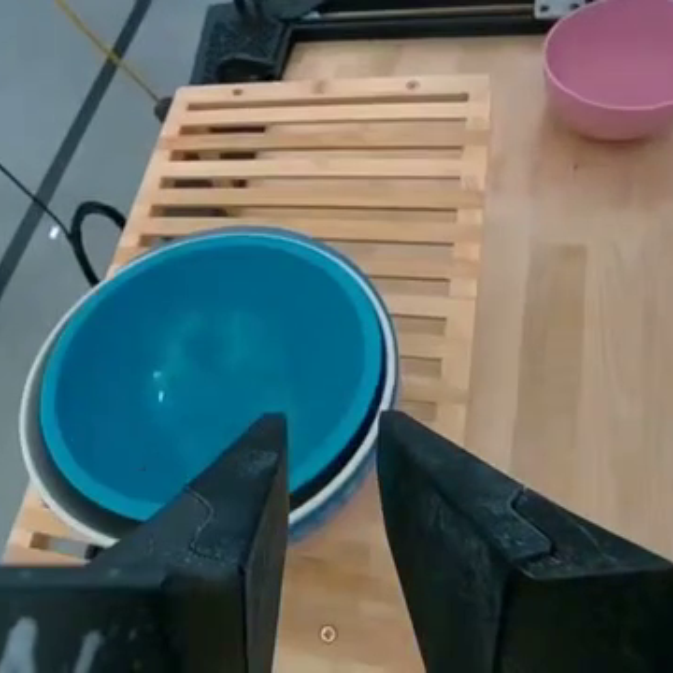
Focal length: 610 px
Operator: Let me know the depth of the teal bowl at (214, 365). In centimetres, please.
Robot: About 31.5 centimeters
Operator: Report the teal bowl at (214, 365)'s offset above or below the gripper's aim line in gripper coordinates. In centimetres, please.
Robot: Down 6.3 centimeters
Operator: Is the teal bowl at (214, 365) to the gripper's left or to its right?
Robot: Left
